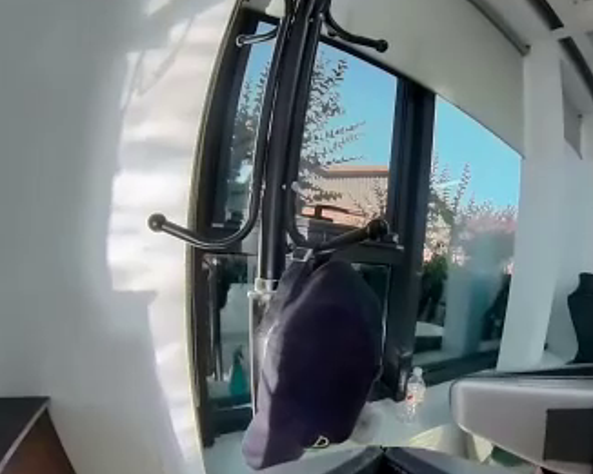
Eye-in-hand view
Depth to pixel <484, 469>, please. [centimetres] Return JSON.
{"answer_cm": 5}
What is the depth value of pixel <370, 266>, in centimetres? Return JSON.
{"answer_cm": 110}
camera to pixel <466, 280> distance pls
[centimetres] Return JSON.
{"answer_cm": 126}
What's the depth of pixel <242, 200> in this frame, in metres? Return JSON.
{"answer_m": 0.84}
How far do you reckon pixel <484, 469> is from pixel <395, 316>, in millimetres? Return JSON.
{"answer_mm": 1058}
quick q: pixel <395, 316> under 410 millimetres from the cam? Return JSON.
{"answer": false}
